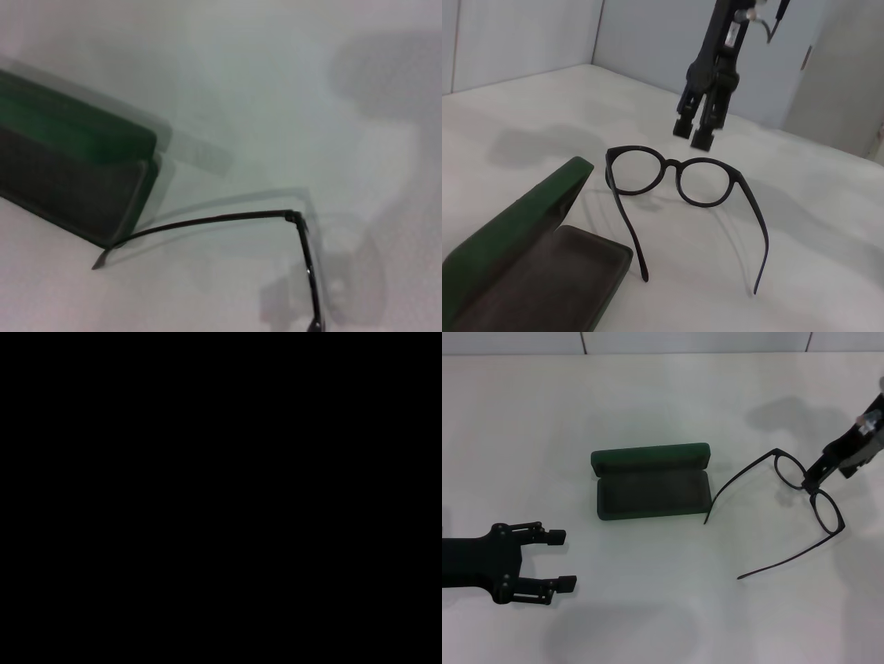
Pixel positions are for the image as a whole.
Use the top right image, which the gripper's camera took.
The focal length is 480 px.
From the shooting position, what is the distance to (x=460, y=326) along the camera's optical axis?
0.931 feet

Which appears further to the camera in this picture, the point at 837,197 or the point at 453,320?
the point at 837,197

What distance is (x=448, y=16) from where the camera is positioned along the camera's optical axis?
557mm

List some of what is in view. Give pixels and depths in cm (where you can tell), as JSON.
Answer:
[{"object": "tabletop", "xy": [833, 218], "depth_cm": 58.4}, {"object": "open case", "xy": [519, 283], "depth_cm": 33.3}, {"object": "glasses", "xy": [684, 182]}]

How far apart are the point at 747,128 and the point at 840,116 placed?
45.02 inches

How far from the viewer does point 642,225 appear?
452 millimetres

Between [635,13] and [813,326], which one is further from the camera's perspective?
[635,13]

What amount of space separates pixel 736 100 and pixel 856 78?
1.073m

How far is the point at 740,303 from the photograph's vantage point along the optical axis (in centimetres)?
38.6

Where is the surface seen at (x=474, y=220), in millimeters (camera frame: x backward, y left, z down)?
(-392, 155, 45)

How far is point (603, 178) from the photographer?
1.710ft

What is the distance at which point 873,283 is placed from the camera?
0.468 meters

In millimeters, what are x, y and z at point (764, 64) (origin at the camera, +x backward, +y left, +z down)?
(-853, -180, -178)

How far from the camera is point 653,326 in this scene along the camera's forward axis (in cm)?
33.6

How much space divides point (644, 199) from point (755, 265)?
0.132 meters

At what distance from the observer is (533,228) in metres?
0.298

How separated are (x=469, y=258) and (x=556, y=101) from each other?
1.619 ft

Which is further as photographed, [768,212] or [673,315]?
[768,212]
